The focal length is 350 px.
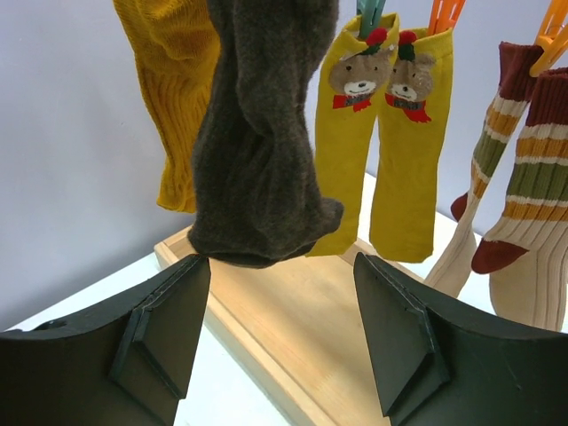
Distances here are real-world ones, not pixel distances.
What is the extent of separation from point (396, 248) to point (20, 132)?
438 mm

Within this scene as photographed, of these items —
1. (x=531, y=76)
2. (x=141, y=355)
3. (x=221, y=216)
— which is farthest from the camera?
(x=531, y=76)

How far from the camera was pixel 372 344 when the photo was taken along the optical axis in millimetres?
124

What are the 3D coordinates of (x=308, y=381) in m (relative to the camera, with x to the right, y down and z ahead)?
(0.031, 0.202, 0.415)

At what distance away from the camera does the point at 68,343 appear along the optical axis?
53 millimetres

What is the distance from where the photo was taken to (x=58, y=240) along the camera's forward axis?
47.7cm

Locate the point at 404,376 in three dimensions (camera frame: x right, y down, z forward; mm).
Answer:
(32, 43, 91)

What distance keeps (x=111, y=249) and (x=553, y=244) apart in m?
0.558

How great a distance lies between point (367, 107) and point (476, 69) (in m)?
0.303

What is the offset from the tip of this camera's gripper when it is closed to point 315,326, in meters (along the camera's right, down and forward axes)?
(0.048, 0.135, 0.321)

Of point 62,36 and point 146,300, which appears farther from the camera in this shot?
point 62,36

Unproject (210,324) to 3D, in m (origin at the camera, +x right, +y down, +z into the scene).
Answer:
(-0.094, 0.148, 0.458)

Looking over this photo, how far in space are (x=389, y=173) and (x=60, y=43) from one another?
1.223 feet

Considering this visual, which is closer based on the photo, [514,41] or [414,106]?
[414,106]

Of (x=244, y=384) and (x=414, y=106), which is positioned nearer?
(x=414, y=106)

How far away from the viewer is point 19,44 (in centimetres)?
34.8

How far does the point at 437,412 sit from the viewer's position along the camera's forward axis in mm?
74

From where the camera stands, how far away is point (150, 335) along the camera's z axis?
0.084 m

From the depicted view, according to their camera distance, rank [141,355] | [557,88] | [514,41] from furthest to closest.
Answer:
1. [514,41]
2. [557,88]
3. [141,355]

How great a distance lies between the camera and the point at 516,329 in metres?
0.067

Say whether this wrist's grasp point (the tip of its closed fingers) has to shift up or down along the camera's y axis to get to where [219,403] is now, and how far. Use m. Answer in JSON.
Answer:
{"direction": "down", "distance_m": 0.202}

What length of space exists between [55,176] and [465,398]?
1.622 ft

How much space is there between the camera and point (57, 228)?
46.8 cm

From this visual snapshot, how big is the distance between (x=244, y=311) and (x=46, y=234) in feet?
0.936

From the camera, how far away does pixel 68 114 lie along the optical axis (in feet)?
1.344

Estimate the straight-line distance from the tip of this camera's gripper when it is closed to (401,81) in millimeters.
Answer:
220

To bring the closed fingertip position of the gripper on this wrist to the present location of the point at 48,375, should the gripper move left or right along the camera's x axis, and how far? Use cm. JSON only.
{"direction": "left", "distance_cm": 3.2}
